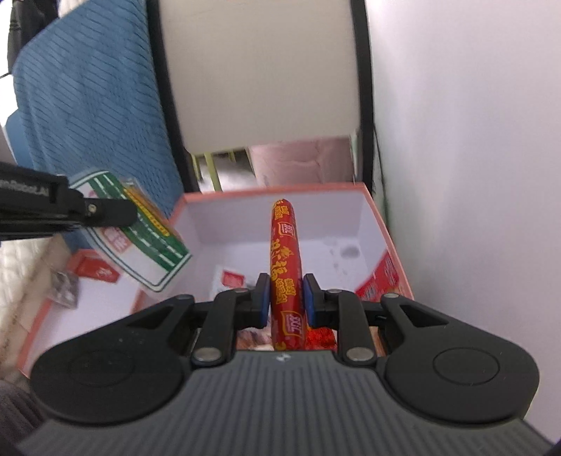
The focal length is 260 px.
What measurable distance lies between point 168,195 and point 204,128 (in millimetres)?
125

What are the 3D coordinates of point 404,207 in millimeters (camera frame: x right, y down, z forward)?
(329, -33, 677)

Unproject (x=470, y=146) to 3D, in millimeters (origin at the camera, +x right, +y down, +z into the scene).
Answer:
(304, -121, 341)

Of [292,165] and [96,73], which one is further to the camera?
[292,165]

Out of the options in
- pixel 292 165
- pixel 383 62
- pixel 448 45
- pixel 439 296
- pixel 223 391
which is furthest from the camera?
pixel 292 165

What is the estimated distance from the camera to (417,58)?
17.06 inches

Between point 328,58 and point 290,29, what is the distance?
0.069 m

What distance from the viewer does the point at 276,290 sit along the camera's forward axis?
0.409 ft

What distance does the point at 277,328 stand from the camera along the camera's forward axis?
0.111 meters

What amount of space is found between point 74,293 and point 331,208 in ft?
1.762

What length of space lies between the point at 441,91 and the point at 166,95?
1.569 feet

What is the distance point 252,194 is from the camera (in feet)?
1.296

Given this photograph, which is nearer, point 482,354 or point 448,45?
point 482,354

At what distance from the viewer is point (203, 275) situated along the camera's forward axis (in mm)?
393

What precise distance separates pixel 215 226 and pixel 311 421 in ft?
1.325

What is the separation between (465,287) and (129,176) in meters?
0.637

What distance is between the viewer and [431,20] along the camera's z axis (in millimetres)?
325

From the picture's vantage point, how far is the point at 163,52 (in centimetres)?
28.9

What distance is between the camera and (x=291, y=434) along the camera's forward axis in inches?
1.34

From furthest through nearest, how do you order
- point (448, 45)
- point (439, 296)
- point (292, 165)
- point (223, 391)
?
point (292, 165)
point (439, 296)
point (448, 45)
point (223, 391)

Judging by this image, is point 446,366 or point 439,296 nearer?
point 446,366

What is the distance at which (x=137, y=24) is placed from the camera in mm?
239

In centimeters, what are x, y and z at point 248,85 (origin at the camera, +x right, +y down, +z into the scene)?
(-5.6, -19.7, 34.2)
